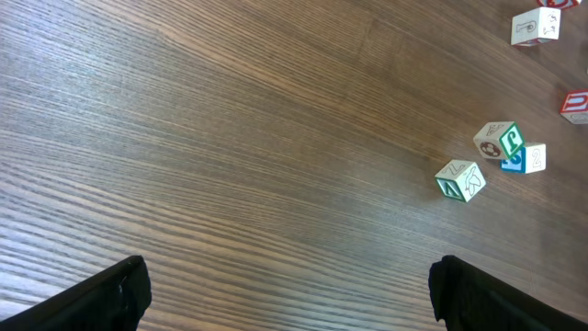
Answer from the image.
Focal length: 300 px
**Question:** What's the sideways correction so the jaws line up with the green-faced cube at pixel (499, 141) in mm? Format: JSON Positive means right.
**Answer:** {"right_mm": 210}

**Question:** Would you say the pale red-edged cube at pixel (574, 107) is left or right of the gripper? Format: JSON
**Answer:** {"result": "right"}

**Question:** If the end effector travels 100 millimetres straight along where it's pointed, does it stop short of the pale red-edged cube at pixel (574, 107)? Format: JSON
**Answer:** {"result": true}

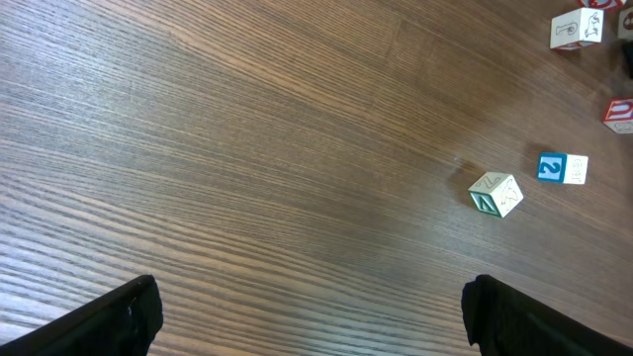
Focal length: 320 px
**Question:** What's the sideways correction so the jaws line up with the pale red-edged cube at pixel (618, 117) in mm? Format: JSON Use signs: + is right.
**Answer:** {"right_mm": 339}

**Question:** If the end effector travels 100 millimetres straight along where it's pointed, does it stop short of the pale red-edged cube at pixel (618, 117)? Format: JSON
**Answer:** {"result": true}

